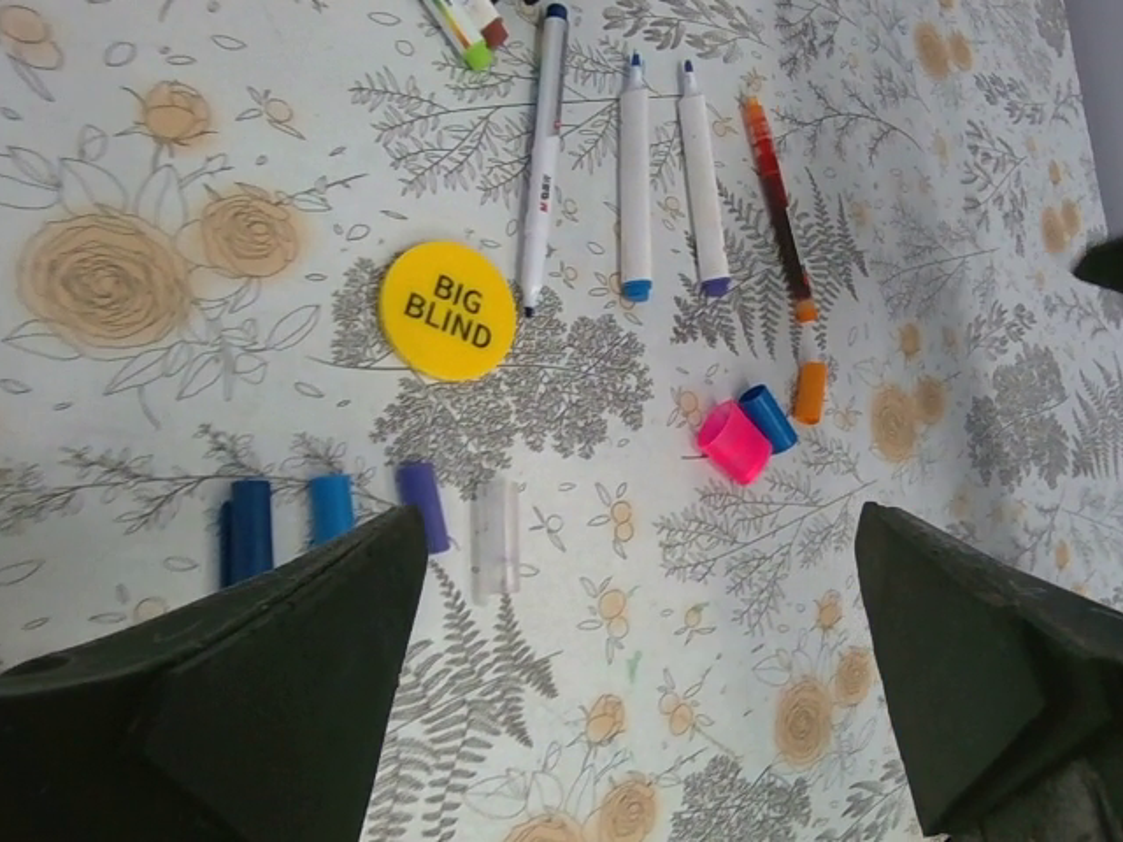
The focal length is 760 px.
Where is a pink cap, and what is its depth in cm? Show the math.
Pixel: (729, 439)
Endpoints: (708, 416), (762, 469)
Span in pixels = sqrt((762 - 708)**2 + (469 - 416)**2) = 76 px
Physical span ~ 3.4 cm
Distance from the camera = focal length * physical span / span in pixels = 760 * 3.4 / 76 = 34.0 cm
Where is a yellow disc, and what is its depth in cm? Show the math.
Pixel: (444, 290)
Endpoints: (447, 242), (447, 379)
Span in pixels = 379 - 242 = 137 px
Physical span ~ 4.9 cm
Distance from the camera = focal length * physical span / span in pixels = 760 * 4.9 / 137 = 27.2 cm
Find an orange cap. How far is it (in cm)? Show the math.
Pixel: (811, 372)
Endpoints: (806, 422), (814, 362)
Span in pixels = sqrt((814 - 806)**2 + (422 - 362)**2) = 61 px
Physical span ~ 3.2 cm
Distance from the camera = focal length * physical span / span in pixels = 760 * 3.2 / 61 = 39.9 cm
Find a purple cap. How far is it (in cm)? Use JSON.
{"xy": [414, 474], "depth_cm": 25.2}
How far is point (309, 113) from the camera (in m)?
0.25
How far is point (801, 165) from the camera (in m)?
0.40
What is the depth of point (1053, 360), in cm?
56.5
